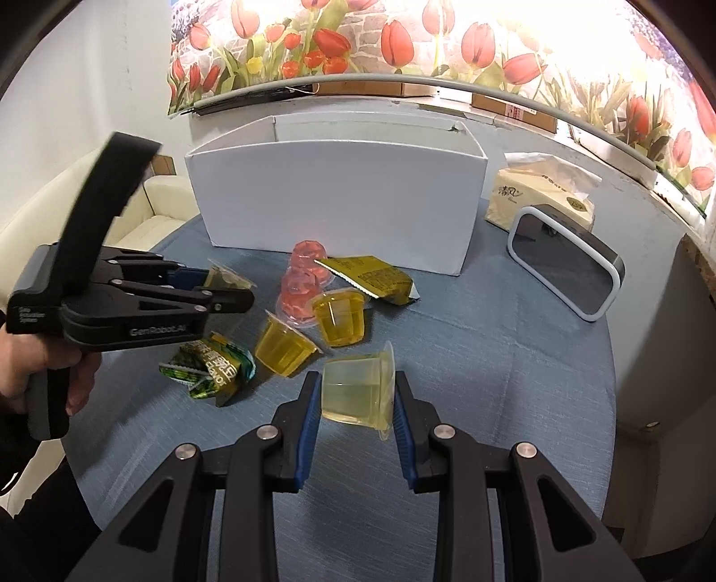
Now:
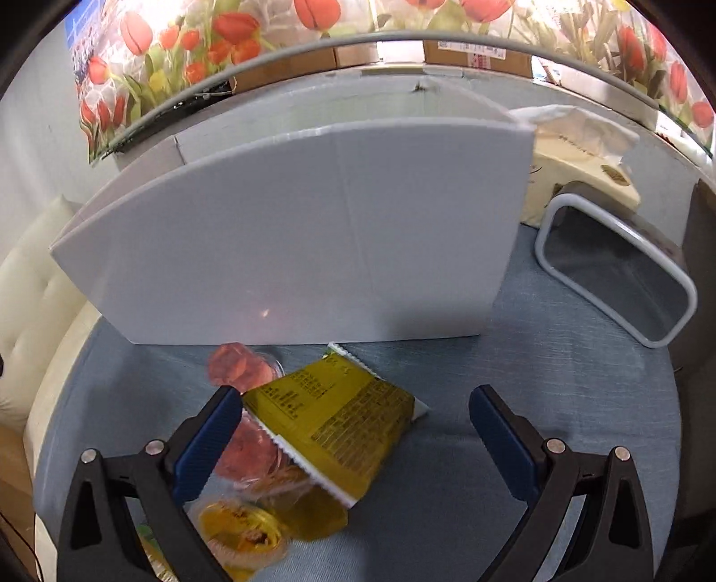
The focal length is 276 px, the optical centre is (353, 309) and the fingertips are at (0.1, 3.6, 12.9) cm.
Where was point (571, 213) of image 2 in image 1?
[539, 227]
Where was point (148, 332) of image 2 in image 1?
[231, 233]
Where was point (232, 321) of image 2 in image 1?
[296, 232]
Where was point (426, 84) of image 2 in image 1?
[459, 127]
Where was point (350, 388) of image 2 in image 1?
[380, 266]
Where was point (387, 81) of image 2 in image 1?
[434, 119]
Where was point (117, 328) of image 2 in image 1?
[206, 227]
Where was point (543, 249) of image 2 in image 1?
[512, 243]
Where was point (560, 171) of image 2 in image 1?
[534, 196]
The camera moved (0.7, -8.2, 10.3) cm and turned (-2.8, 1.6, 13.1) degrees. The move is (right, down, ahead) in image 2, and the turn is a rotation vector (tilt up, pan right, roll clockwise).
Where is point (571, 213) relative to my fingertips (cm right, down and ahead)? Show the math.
In image 1: (539, 227)
Lens distortion: too large to triangulate
Estimated depth: about 16.3 cm
Right of the camera: about 17.9 cm
Down from the camera: about -7.8 cm
From the fingertips = (right, down, depth) - fingertips = (17.9, -7.8, 16.3) - (0.1, 3.6, 12.9) = (17.8, -11.4, 3.4) cm
Between the fingers? no
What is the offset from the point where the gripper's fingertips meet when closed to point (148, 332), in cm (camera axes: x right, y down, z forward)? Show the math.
In image 1: (231, 233)
Lens distortion: too large to triangulate
Estimated depth: about 16.9 cm
Right of the camera: about -15.7 cm
Down from the camera: about 1.8 cm
From the fingertips = (right, down, depth) - fingertips = (-15.7, 1.8, 16.9) - (0.1, 3.6, 12.9) = (-15.8, -1.8, 4.0) cm
Between the fingers? no
